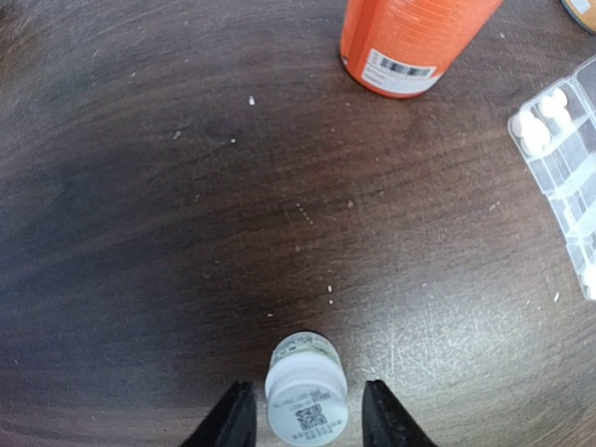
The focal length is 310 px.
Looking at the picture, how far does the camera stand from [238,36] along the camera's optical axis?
0.140 meters

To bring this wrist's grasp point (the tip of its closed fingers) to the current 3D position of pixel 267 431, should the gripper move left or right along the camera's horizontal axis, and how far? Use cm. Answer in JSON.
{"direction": "left", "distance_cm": 2.0}

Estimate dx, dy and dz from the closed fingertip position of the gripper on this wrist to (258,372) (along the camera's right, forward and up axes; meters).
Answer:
(-0.023, 0.040, -0.011)

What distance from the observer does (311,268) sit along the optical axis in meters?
0.136

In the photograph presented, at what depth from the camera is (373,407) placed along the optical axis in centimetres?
7.4

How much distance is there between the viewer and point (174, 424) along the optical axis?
0.428 ft

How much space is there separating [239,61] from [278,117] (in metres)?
0.039

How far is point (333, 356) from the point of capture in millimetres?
120

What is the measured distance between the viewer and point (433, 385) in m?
0.134

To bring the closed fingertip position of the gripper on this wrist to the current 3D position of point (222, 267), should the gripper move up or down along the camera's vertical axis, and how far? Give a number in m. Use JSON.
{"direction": "up", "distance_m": 0.038}

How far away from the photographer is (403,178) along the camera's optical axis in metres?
0.138

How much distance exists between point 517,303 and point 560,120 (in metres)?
0.111

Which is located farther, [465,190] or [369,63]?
[465,190]

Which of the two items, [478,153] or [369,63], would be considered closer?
[369,63]

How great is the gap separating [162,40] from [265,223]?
12.0cm

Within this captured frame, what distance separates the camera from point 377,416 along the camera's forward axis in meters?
0.070

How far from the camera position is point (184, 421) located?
13.1 centimetres

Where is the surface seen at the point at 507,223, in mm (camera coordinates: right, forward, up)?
(103, 139, 5)

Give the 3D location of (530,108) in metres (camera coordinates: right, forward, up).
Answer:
(0.125, 0.135, 0.070)

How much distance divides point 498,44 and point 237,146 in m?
0.168

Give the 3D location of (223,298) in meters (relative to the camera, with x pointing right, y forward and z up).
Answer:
(-0.037, 0.134, -0.029)

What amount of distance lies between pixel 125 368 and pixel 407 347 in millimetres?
140

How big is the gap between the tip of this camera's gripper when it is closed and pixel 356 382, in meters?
0.049

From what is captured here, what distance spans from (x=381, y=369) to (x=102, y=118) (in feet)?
0.625
